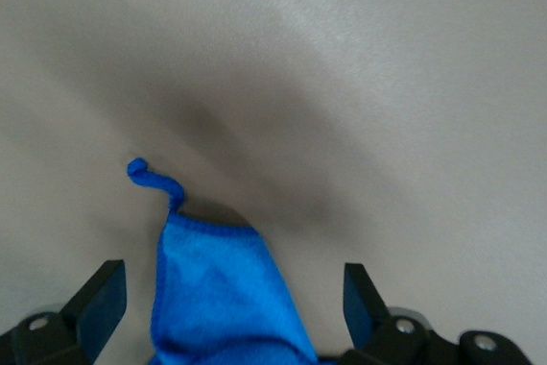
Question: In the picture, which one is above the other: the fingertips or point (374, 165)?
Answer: point (374, 165)

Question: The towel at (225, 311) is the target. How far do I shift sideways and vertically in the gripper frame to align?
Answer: 10 millimeters left, 43 millimeters down

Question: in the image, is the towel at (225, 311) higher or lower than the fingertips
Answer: lower

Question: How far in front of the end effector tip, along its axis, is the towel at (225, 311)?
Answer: 38 millimeters

